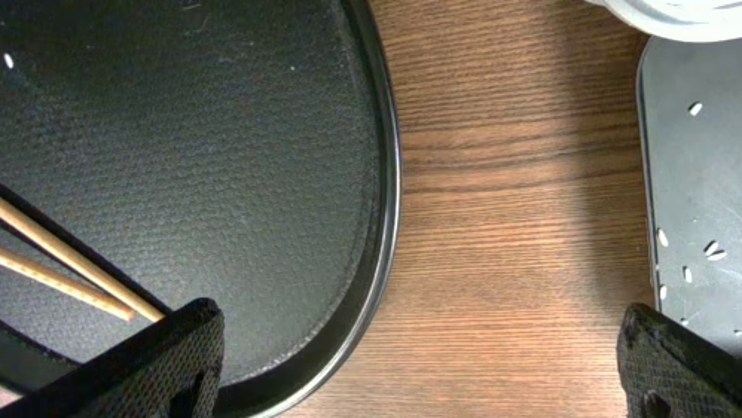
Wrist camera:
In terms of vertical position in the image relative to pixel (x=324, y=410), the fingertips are further up.
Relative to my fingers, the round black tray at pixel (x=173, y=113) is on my left.
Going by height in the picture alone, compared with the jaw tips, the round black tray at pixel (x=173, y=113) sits higher.
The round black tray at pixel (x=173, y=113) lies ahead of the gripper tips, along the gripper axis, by 13.6 cm.
